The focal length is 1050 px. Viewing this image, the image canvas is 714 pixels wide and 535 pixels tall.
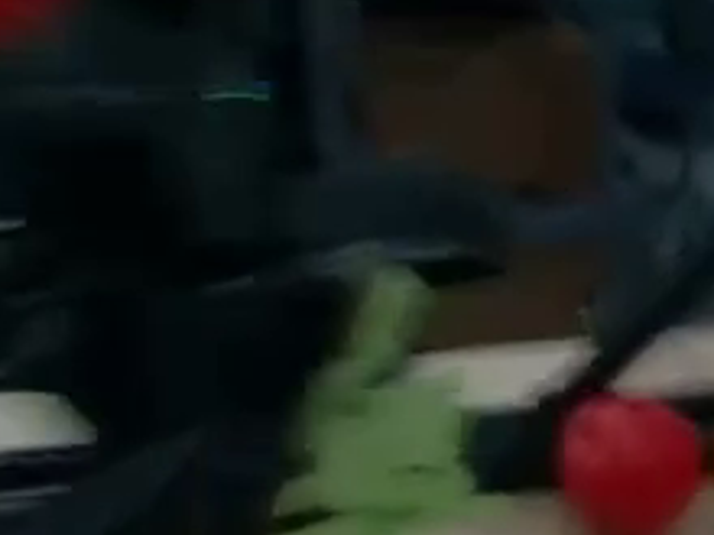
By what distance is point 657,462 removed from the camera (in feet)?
1.753

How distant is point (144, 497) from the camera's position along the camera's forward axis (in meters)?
0.090

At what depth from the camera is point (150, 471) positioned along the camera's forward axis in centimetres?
9.7

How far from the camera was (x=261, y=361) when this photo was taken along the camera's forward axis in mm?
256

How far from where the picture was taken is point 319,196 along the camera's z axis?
0.251m

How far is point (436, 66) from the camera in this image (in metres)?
2.031

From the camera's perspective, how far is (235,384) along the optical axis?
255mm
